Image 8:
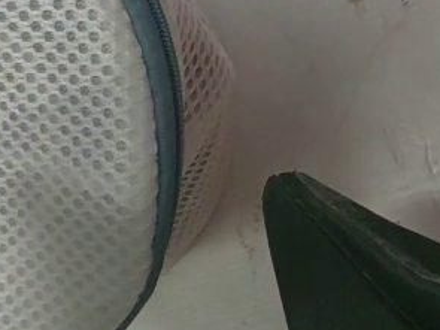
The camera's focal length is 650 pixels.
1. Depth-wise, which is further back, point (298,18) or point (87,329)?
Point (298,18)
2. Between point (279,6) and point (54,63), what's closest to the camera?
Point (54,63)
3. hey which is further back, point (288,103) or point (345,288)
Point (288,103)
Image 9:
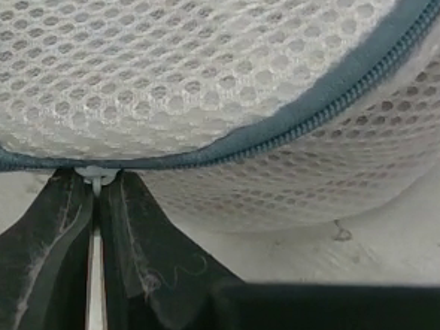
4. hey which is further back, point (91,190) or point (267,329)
Point (91,190)
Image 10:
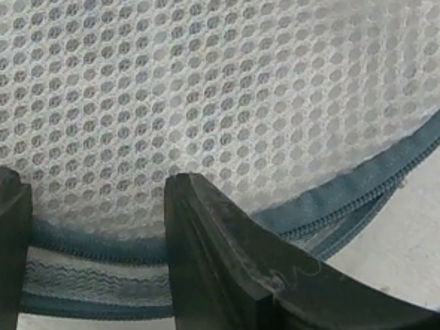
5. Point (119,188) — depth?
14.8 centimetres
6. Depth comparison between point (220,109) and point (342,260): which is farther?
Point (342,260)
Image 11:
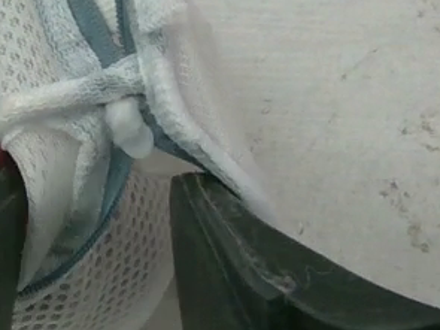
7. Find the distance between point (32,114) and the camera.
12.9 centimetres
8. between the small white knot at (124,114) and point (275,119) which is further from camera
Point (275,119)
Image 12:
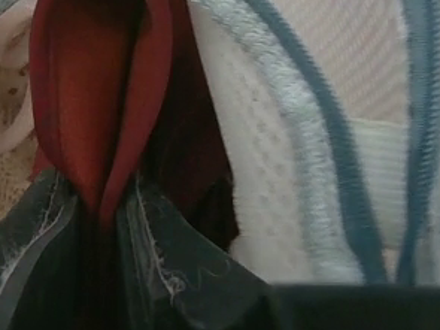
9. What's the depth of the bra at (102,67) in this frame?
12.6 centimetres
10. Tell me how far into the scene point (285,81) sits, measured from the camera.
11.8 centimetres
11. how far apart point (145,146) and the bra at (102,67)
1.8 centimetres
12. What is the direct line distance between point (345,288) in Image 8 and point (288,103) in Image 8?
15.0 centimetres
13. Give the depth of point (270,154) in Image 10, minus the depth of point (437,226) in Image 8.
-8.0 centimetres
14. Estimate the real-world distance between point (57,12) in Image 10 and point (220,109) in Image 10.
4.2 centimetres
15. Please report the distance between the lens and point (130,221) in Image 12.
10.9 centimetres
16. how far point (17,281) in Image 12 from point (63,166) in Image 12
4.5 centimetres
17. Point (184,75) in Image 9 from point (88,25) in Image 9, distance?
2.5 centimetres
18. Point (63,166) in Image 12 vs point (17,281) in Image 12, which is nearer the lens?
Point (17,281) in Image 12
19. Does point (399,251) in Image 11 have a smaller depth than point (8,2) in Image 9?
No
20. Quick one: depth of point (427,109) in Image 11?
27.5 centimetres
